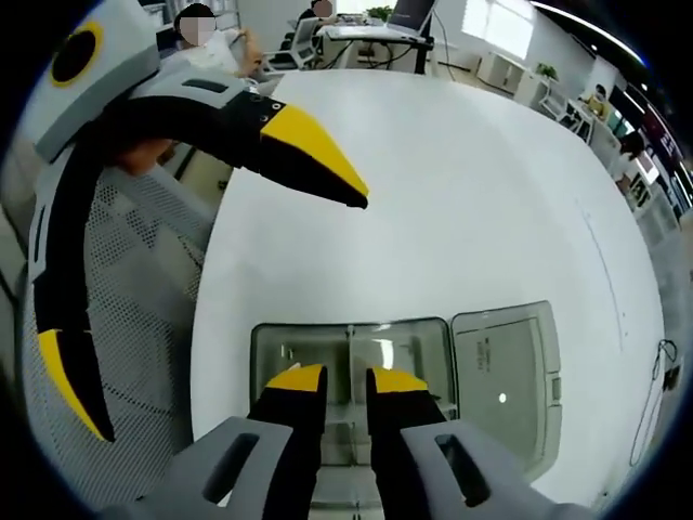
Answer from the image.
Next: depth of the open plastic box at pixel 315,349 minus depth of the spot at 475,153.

about -0.113 metres

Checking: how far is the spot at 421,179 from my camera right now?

about 0.239 metres

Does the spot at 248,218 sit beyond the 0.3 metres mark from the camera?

nope

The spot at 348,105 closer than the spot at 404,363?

nope

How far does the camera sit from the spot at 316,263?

about 0.193 metres

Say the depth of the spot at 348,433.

about 0.131 metres

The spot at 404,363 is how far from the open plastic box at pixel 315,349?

about 0.067 metres

